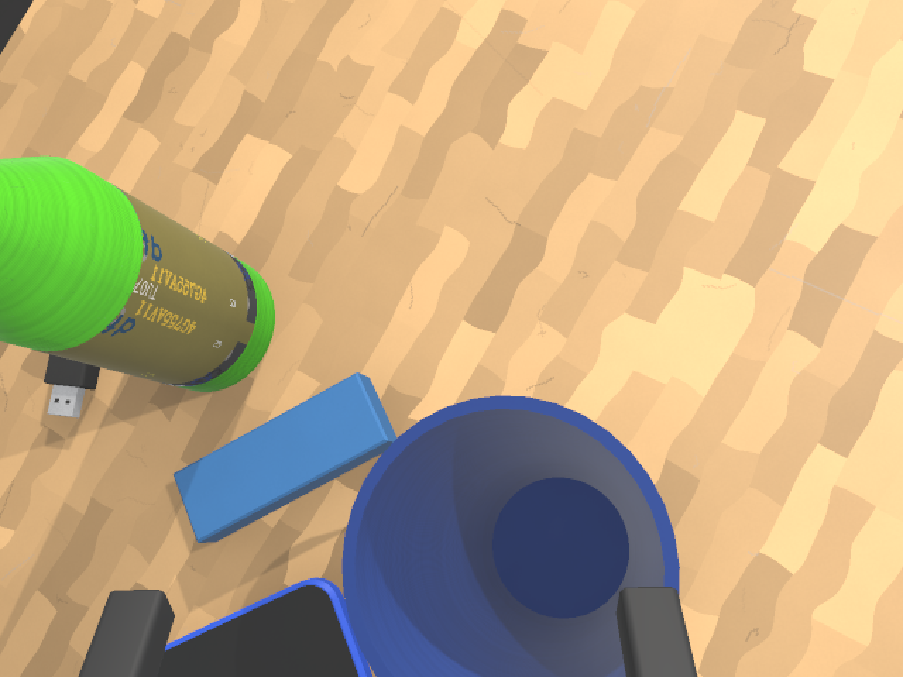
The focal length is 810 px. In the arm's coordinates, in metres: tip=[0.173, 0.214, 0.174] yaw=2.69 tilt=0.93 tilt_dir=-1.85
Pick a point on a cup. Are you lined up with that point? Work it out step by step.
Cup: at (501, 545)
Where the gripper would land if lowered straight down: (533, 555)
Offset right in the image ~ -0.010 m
Offset up in the image ~ 0.003 m
Image right, in the arm's axes = (cos(yaw), sin(yaw)) = (cos(2.69), sin(2.69)) = (-0.900, 0.436)
Image up, in the arm's axes = (-sin(yaw), cos(yaw)) = (-0.436, -0.900)
Move = offset right * image right + offset up * image up = -0.010 * (-0.900, 0.436) + 0.003 * (-0.436, -0.900) = (0.008, -0.007) m
Goal = tip + move = (0.173, 0.214) + (0.008, -0.007) = (0.181, 0.207) m
Distance to move = sqrt(0.008**2 + (-0.007)**2) = 0.011 m
Lined up (within 0.02 m)? 0.011 < 0.02, so yes
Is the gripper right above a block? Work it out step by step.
Block: at (284, 459)
Where the gripper would land if lowered straight down: (533, 555)
Offset right in the image ~ -0.086 m
Offset up in the image ~ 0.033 m
Image right, in the arm's axes = (cos(yaw), sin(yaw)) = (cos(2.69), sin(2.69)) = (-0.900, 0.436)
Image up, in the arm's axes = (-sin(yaw), cos(yaw)) = (-0.436, -0.900)
Move = offset right * image right + offset up * image up = -0.086 * (-0.900, 0.436) + 0.033 * (-0.436, -0.900) = (0.063, -0.067) m
Goal = tip + move = (0.173, 0.214) + (0.063, -0.067) = (0.236, 0.147) m
Distance to move = sqrt(0.063**2 + (-0.067)**2) = 0.092 m
Lined up (within 0.02 m)? 0.092 >= 0.02, so no
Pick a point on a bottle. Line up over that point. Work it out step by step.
Bottle: at (122, 282)
Where the gripper would land if lowered straight down: (533, 555)
Offset right in the image ~ -0.101 m
Offset up in the image ~ 0.078 m
Image right, in the arm's axes = (cos(yaw), sin(yaw)) = (cos(2.69), sin(2.69)) = (-0.900, 0.436)
Image up, in the arm's axes = (-sin(yaw), cos(yaw)) = (-0.436, -0.900)
Move = offset right * image right + offset up * image up = -0.101 * (-0.900, 0.436) + 0.078 * (-0.436, -0.900) = (0.057, -0.114) m
Goal = tip + move = (0.173, 0.214) + (0.057, -0.114) = (0.230, 0.100) m
Distance to move = sqrt(0.057**2 + (-0.114)**2) = 0.127 m
Lined up before the move (within 0.02 m)? 0.127 >= 0.02, so no
